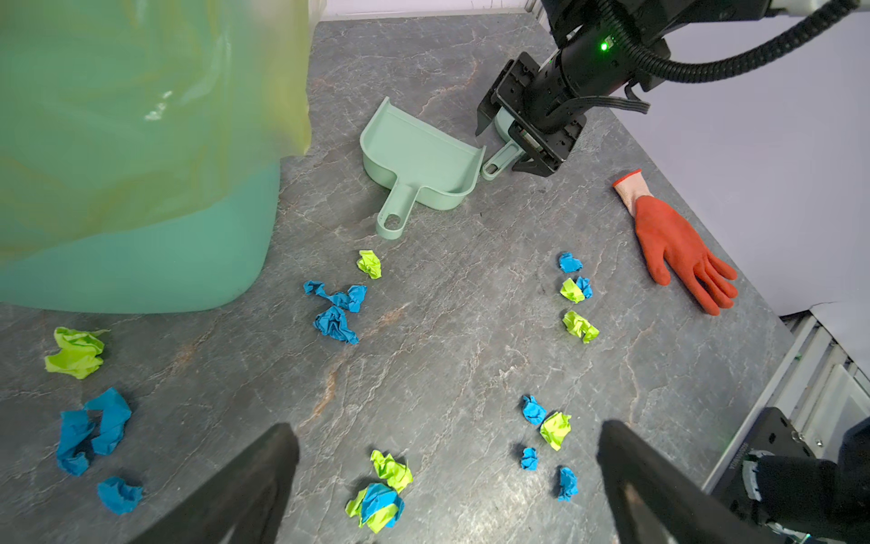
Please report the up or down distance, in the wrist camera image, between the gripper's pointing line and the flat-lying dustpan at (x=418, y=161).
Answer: 2.7 cm up
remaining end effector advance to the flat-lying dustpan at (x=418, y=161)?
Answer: 33.8 cm
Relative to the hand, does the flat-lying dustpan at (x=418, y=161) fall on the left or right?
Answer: Left
